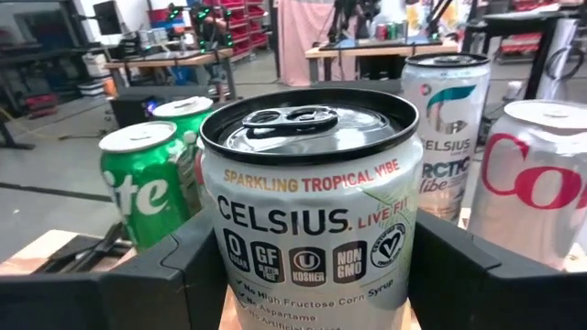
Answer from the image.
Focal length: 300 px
Q1. Which one's further back, the point at x=515, y=27 or the point at x=213, y=221?
A1. The point at x=515, y=27

Q2. Who is nearer to the camera, the point at x=69, y=143 or the point at x=521, y=247?
A2. The point at x=521, y=247

Q3. What distance is the point at x=71, y=138 from the camera at? A rough figure will do.
A3. 3488 millimeters

Q4. Report the point-to-point distance between the point at x=71, y=138 and the point at x=213, y=221. A rough figure will do.
A4. 4285 millimeters

Q5. How far from the camera would you say the point at x=91, y=254 is? A rough figure will do.
A5. 511 millimeters

Q6. Depth of the point at x=482, y=219 from the viewer? A rough figure will do.
A6. 223 millimeters

Q7. What's the 3D distance the point at x=482, y=219 to the point at x=91, y=254? A rough figure will do.
A7. 581 millimeters

Q8. How far are the point at x=69, y=143 and the point at x=521, y=247 from each other? A rough figure will do.
A8. 4177 millimeters

